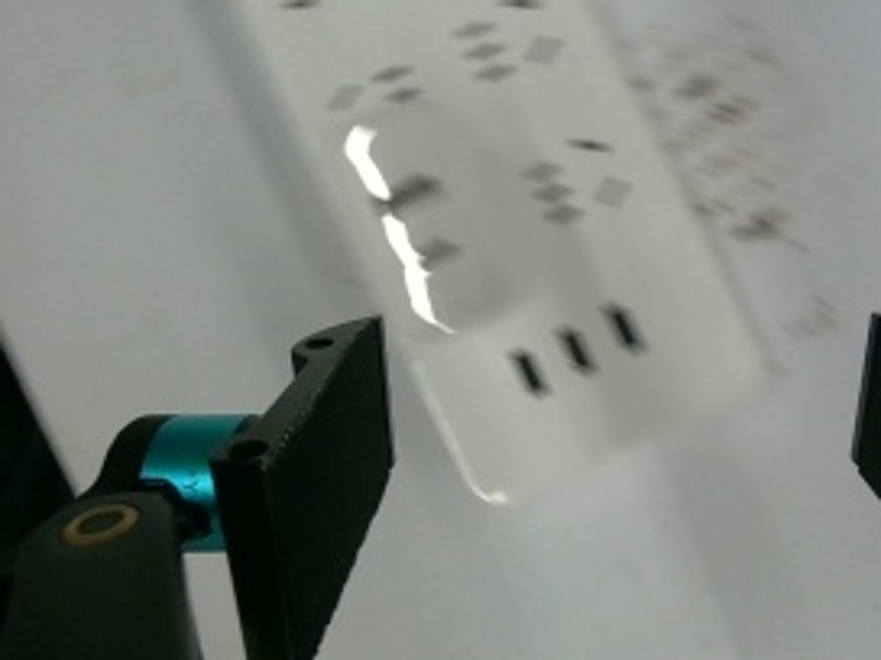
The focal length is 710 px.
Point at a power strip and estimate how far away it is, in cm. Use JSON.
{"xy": [568, 321], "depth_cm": 18.7}
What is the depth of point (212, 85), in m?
0.222
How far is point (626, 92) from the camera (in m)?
0.183
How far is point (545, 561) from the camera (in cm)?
22.0
